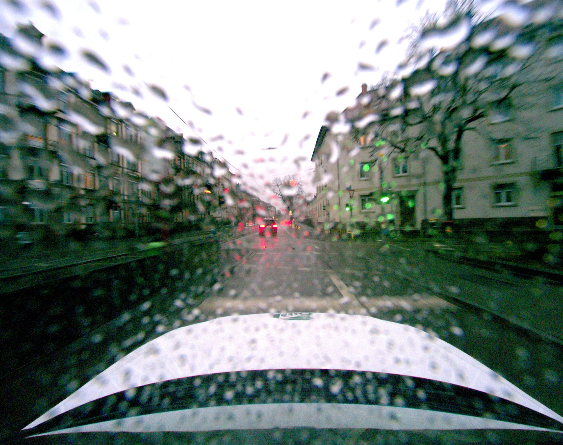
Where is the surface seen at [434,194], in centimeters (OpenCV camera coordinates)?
(1264, -227, 1973)

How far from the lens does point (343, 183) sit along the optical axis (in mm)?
23214

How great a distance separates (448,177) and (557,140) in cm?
726

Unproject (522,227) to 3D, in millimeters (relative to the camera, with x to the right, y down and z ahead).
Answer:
(16760, 331, 16490)

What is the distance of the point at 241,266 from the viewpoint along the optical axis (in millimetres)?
8528

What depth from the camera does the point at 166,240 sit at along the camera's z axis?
6253 mm

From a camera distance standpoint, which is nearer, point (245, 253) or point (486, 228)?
point (245, 253)

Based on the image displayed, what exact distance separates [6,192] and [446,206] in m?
34.7

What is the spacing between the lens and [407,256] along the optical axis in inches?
371

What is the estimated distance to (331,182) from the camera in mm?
23646

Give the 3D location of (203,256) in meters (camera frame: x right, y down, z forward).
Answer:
(-2.18, 0.95, 6.96)

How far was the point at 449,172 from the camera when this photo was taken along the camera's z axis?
1913 centimetres

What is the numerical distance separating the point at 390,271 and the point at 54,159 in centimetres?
3029

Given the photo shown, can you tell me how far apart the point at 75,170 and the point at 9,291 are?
3080cm

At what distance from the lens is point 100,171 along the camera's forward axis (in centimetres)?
2910

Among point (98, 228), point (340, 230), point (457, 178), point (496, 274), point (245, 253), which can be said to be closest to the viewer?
point (496, 274)

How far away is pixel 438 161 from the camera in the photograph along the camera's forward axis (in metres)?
19.5

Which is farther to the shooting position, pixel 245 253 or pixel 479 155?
pixel 479 155

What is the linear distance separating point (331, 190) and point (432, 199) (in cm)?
868

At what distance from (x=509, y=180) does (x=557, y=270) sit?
16.0 metres

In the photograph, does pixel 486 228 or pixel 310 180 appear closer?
pixel 486 228

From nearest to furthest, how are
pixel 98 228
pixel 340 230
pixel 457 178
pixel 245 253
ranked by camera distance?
1. pixel 245 253
2. pixel 457 178
3. pixel 340 230
4. pixel 98 228

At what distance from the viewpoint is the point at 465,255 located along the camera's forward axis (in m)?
7.80
